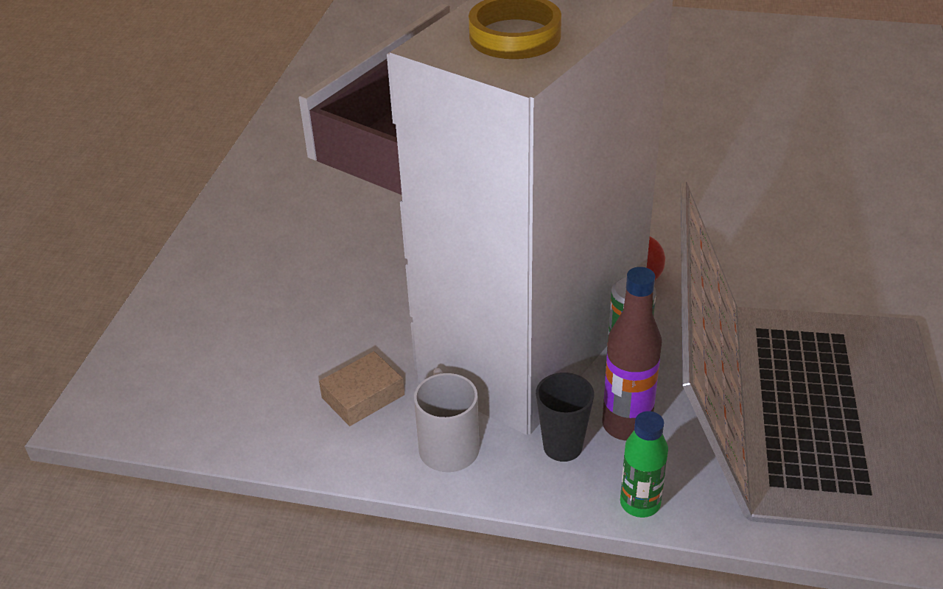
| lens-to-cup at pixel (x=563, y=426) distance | 1.22 meters |
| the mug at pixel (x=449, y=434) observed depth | 1.22 meters |
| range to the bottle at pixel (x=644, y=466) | 1.15 meters |
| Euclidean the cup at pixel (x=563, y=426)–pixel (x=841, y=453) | 0.33 meters |
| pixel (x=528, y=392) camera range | 1.26 meters |
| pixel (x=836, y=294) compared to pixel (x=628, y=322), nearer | Pixel (x=628, y=322) |
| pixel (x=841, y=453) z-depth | 1.25 meters |
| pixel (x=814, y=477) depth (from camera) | 1.23 meters |
